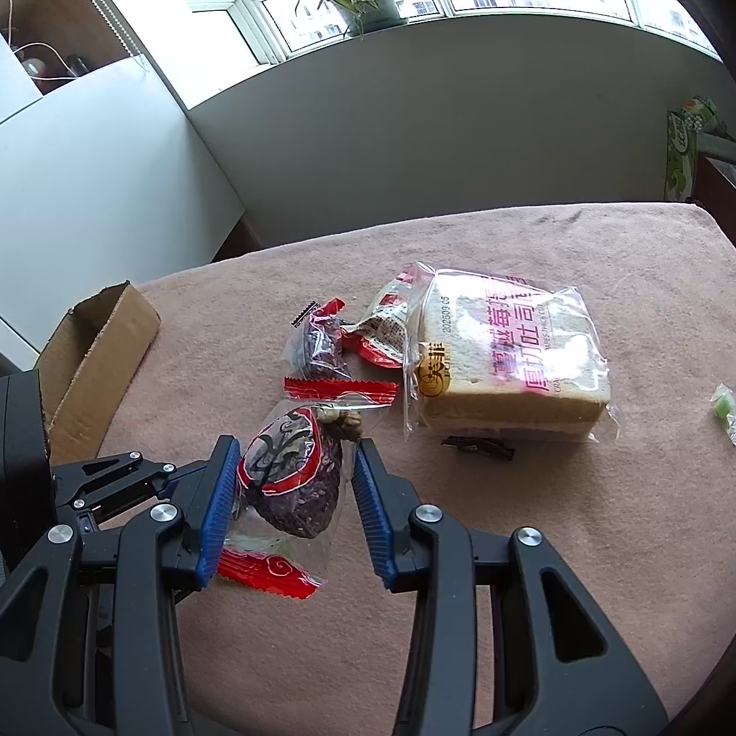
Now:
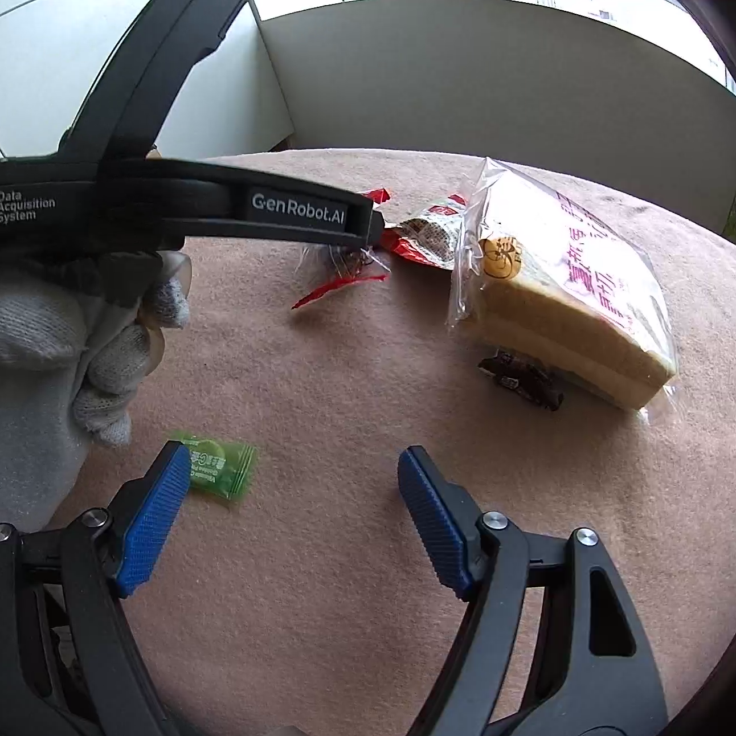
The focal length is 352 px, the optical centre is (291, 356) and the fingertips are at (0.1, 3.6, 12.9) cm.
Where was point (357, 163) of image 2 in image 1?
[311, 258]
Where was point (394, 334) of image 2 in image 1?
[371, 428]
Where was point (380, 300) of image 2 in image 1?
[356, 401]
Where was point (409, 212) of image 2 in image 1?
[366, 305]
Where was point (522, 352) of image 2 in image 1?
[472, 431]
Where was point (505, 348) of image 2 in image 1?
[456, 433]
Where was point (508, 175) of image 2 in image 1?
[437, 279]
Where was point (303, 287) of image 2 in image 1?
[293, 403]
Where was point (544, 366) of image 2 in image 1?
[493, 433]
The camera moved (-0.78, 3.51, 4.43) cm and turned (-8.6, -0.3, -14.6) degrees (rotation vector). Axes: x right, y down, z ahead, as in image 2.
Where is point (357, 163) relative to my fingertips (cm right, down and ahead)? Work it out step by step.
Same point in image 1: (311, 258)
Lens distortion: too large to triangulate
Depth ≈ 28.2 cm
Right of the camera ≈ 6.0 cm
Down from the camera ≈ -17.7 cm
From the fingertips = (right, down, depth) - fingertips = (6.0, -17.7, 28.2) - (0.1, 3.6, 12.9) = (5.9, -21.3, 15.3) cm
Between the fingers? no
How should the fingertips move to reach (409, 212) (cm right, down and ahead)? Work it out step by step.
Same point in image 1: (366, 305)
Lens distortion: too large to triangulate
Depth ≈ 21.8 cm
Right of the camera ≈ 8.1 cm
Down from the camera ≈ -9.9 cm
From the fingertips = (right, down, depth) - fingertips = (8.1, -9.9, 21.8) - (0.1, 3.6, 12.9) = (8.0, -13.5, 8.9) cm
Between the fingers? no
